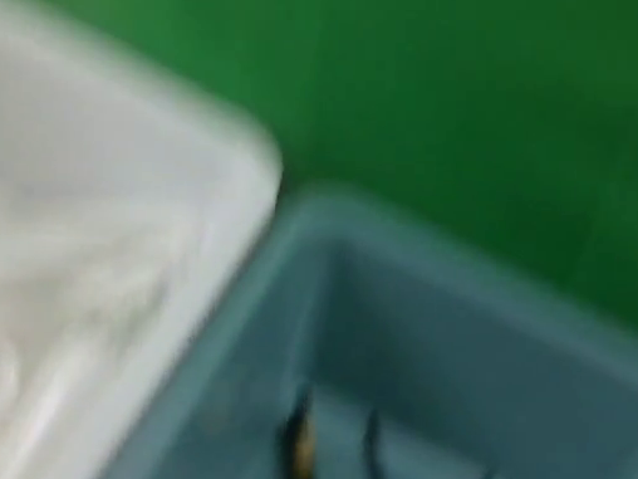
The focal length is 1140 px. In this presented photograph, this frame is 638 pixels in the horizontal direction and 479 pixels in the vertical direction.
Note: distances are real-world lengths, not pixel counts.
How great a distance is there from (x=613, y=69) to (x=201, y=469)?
9.38 inches

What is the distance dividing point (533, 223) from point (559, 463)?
134 millimetres

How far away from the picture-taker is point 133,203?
57.6cm

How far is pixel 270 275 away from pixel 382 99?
0.093 meters

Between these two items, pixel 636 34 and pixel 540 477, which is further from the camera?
pixel 540 477

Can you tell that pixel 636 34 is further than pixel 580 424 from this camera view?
No

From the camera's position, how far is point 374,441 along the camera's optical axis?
58.9 centimetres

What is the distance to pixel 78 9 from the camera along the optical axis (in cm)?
53.9

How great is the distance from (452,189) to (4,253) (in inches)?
8.77

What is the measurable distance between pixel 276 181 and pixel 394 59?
0.316ft

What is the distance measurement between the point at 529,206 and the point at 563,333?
0.213 feet

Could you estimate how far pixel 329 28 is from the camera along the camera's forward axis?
1.608ft

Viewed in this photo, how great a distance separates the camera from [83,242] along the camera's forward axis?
57.5cm

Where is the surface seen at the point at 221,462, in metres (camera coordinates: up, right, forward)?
(-0.101, -0.044, 0.514)

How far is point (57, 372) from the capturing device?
51.6 centimetres

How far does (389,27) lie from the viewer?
478 millimetres

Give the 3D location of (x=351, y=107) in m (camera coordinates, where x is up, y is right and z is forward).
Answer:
(0.058, 0.014, 0.510)

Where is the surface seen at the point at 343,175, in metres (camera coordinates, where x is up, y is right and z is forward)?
(0.030, 0.011, 0.533)

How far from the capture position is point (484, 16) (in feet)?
1.495

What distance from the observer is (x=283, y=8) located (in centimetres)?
49.3
